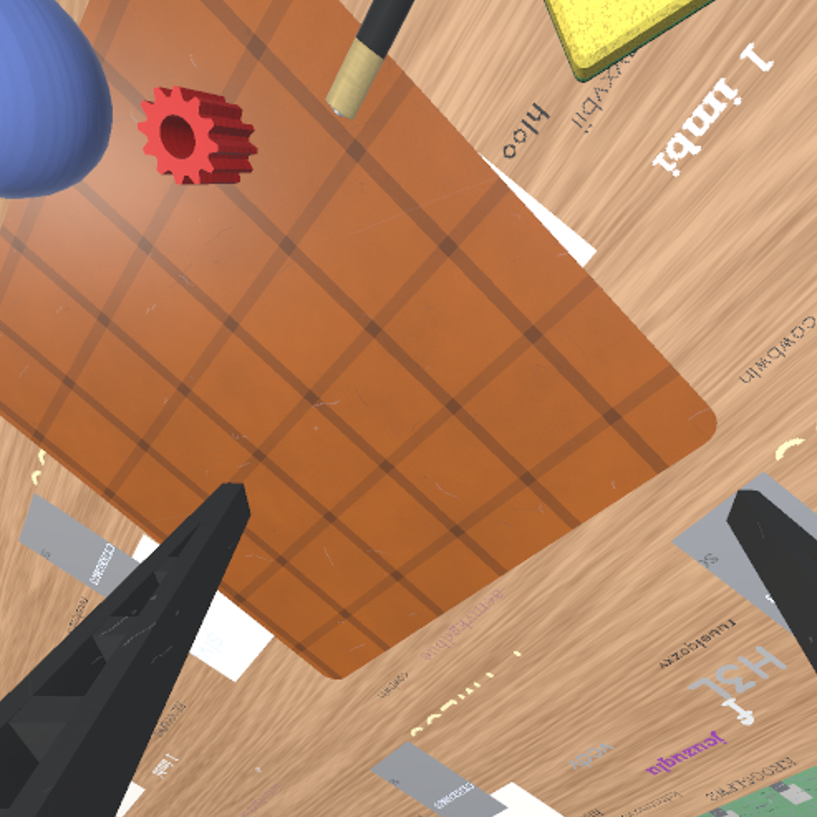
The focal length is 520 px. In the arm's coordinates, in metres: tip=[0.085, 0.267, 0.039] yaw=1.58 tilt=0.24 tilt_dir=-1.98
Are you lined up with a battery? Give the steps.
Battery: at (373, 40)
Going straight down, the gripper lands at: (530, 357)
Error right in the picture ~ -0.056 m
Error up in the picture ~ 0.102 m
Picture right, in the arm's axes = (cos(yaw), sin(yaw)) = (cos(1.58), sin(1.58)) = (-0.009, 1.000)
Picture up, in the arm's axes = (-sin(yaw), cos(yaw)) = (-1.000, -0.009)
Move = error right * picture right + error up * picture up = -0.056 * (-0.009, 1.000) + 0.102 * (-1.000, -0.009) = (-0.101, -0.057) m
Target = tip + move = (0.085, 0.267) + (-0.101, -0.057) = (-0.016, 0.210) m
Distance to move = sqrt((-0.101)**2 + (-0.057)**2) = 0.116 m
Lined up (within 0.02 m)? 0.116 >= 0.02, so no
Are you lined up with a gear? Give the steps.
Gear: at (212, 133)
Going straight down, the gripper lands at: (530, 357)
Error right in the picture ~ -0.109 m
Error up in the picture ~ 0.075 m
Picture right, in the arm's axes = (cos(yaw), sin(yaw)) = (cos(1.58), sin(1.58)) = (-0.009, 1.000)
Picture up, in the arm's axes = (-sin(yaw), cos(yaw)) = (-1.000, -0.009)
Move = error right * picture right + error up * picture up = -0.109 * (-0.009, 1.000) + 0.075 * (-1.000, -0.009) = (-0.074, -0.110) m
Target = tip + move = (0.085, 0.267) + (-0.074, -0.110) = (0.011, 0.157) m
Distance to move = sqrt((-0.074)**2 + (-0.110)**2) = 0.133 m
Lined up (within 0.02 m)? 0.133 >= 0.02, so no
